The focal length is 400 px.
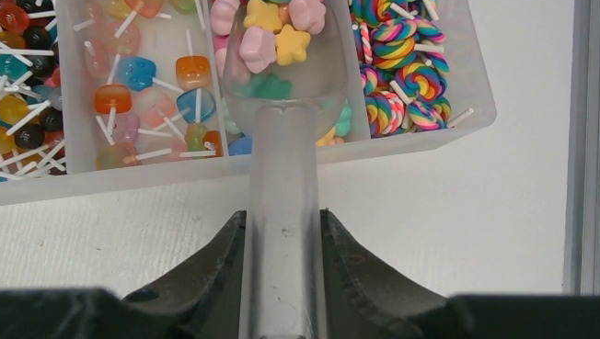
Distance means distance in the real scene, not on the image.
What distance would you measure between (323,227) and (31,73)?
0.621ft

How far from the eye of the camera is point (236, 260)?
3.90 inches

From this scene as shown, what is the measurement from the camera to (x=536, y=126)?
285mm

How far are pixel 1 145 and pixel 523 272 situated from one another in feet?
1.046

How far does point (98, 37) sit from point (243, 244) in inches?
7.10

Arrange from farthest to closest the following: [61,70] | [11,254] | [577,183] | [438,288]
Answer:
[577,183]
[438,288]
[11,254]
[61,70]

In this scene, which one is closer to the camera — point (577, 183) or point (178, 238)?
point (178, 238)

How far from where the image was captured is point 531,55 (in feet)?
0.964

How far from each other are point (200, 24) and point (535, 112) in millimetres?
240

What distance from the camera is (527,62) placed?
0.292 meters

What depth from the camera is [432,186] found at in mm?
265

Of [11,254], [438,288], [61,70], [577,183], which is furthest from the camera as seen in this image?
[577,183]

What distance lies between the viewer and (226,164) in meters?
0.209

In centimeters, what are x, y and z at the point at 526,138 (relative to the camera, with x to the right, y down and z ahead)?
(15.9, -2.2, 28.2)

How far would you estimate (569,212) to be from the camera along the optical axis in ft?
0.925

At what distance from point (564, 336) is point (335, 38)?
0.206 m

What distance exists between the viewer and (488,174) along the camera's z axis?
0.896ft

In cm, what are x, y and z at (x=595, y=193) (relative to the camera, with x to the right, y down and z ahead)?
(21.5, 1.7, 29.2)

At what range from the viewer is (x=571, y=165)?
0.948 feet

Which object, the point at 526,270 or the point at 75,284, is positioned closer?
the point at 75,284

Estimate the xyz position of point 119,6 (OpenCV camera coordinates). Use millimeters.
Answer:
(-109, -98, 235)

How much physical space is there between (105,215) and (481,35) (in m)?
0.282

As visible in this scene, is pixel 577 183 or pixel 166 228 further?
pixel 577 183
